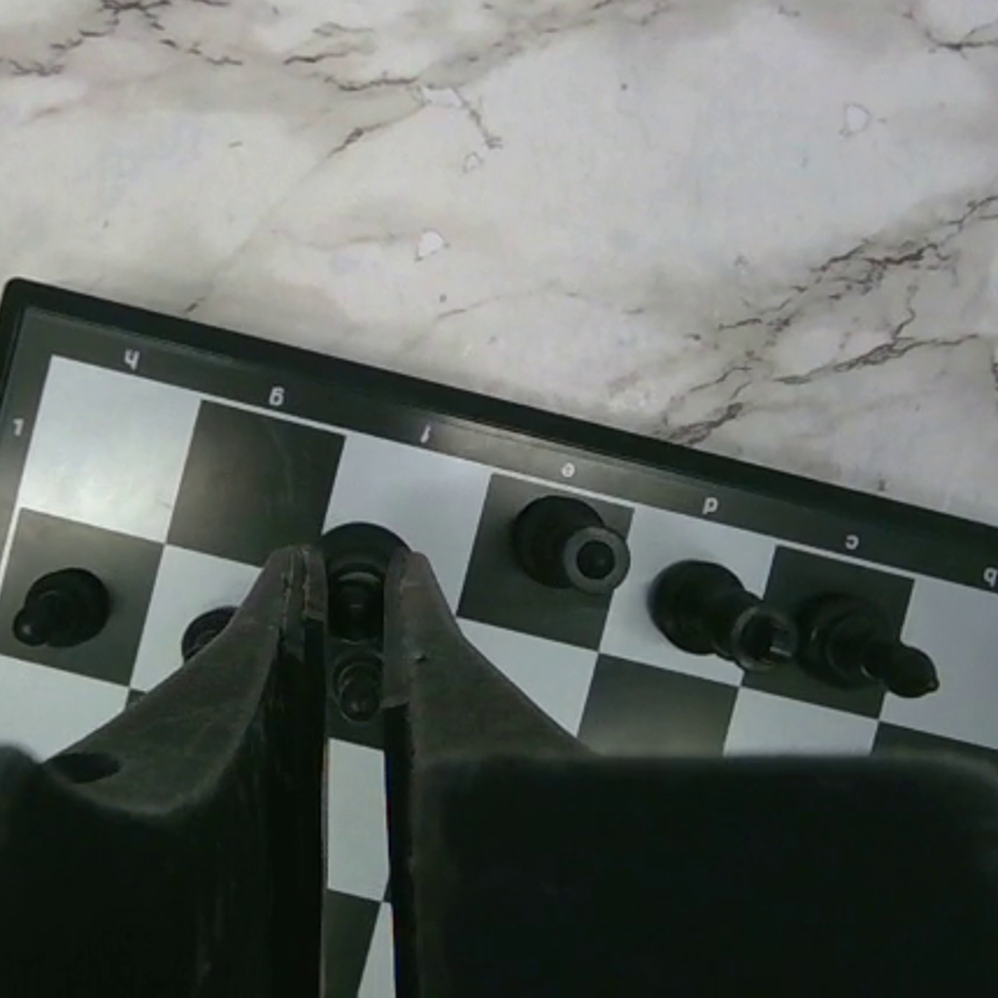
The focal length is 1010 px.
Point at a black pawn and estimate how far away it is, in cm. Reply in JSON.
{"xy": [66, 612], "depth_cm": 20.3}
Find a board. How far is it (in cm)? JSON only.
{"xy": [182, 440], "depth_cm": 21.4}
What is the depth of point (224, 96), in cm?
23.0
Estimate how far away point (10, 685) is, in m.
0.214
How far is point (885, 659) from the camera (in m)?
0.189
